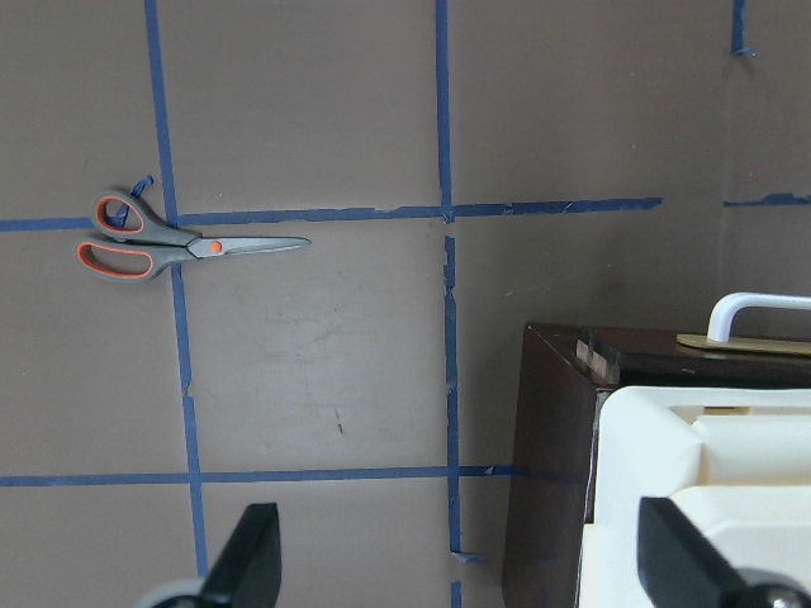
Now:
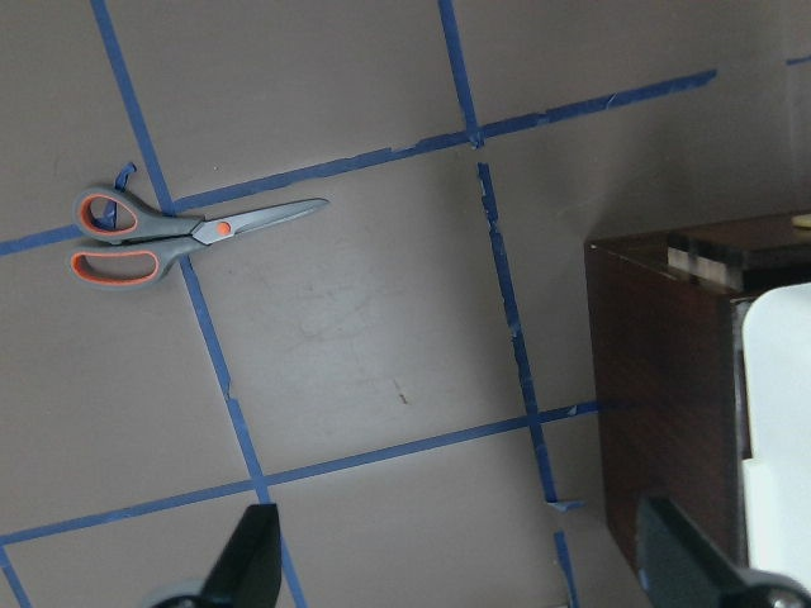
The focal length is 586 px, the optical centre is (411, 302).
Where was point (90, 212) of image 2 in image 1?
[105, 210]
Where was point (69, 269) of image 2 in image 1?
[74, 254]
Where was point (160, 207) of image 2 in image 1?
[166, 218]
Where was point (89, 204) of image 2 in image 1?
[105, 203]
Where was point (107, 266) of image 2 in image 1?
[107, 259]
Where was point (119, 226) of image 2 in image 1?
[127, 226]
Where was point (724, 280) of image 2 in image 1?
[604, 374]
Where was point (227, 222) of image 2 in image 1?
[220, 242]
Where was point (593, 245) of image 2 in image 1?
[530, 326]
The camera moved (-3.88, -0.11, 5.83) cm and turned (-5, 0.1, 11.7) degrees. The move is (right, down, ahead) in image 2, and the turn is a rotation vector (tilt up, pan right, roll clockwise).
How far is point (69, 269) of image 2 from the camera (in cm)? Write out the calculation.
Match in image 1: (74, 254)
Lens distortion: small
With the camera's turn undone = (74, 254) rotated by (5, -0.1, -11.7) degrees = (63, 273)
Parallax in x = 63 − 69 = -6 px, too small to triangulate
Depth by eye ≈ 45.5 cm
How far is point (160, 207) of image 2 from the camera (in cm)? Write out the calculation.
Match in image 1: (166, 218)
Lens distortion: small
With the camera's turn undone = (166, 218) rotated by (5, -0.1, -11.7) degrees = (144, 218)
Parallax in x = 144 − 160 = -16 px
Pixels from centre = 144 − 411 = -267 px
Depth = (focal length × move right − pixels from centre × move ahead) ÷ parallax = (586 × (-3.88) − (-267) × 5.83) ÷ (-16) = (-2273.68 − (-1556.61)) ÷ (-16) = -717.07 ÷ (-16) = 44.8 cm
